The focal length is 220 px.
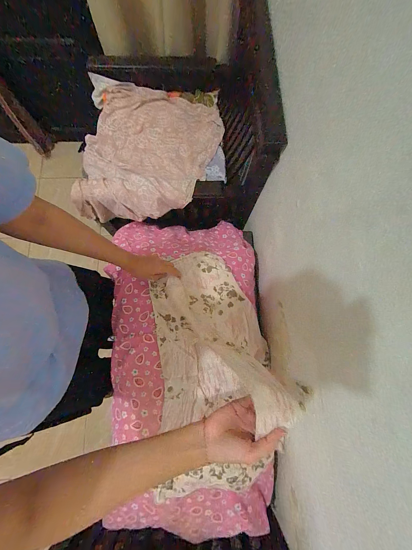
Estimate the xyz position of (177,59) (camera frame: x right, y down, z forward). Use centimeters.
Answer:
(-12.4, -91.9, 94.9)

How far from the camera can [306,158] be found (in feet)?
2.100

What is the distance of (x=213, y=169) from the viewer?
895mm

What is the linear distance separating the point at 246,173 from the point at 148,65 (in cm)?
75.6

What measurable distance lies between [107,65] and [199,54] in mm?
438

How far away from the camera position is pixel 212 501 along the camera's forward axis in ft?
1.914

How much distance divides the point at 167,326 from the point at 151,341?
56 mm

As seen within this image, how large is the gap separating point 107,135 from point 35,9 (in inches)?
19.12

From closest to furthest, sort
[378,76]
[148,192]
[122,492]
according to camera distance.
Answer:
[122,492], [378,76], [148,192]

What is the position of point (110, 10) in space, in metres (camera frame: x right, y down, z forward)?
(-0.369, -1.022, 0.860)

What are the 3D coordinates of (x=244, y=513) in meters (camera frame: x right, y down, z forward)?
(0.102, 0.622, 0.580)

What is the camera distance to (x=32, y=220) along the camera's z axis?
14.05 inches

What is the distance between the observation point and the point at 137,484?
0.924 feet

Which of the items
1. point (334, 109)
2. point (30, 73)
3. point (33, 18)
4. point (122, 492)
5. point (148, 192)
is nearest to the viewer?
point (122, 492)

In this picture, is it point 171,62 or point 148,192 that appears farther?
point 171,62

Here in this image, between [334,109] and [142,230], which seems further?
[142,230]

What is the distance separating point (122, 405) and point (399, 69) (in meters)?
0.931

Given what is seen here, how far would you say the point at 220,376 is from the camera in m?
0.568

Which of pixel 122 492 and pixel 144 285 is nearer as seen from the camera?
pixel 122 492

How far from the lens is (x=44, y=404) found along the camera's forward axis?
1.446 ft

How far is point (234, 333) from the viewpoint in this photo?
23.72 inches

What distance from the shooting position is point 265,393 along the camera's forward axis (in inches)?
12.32

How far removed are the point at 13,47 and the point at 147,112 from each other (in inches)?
24.23
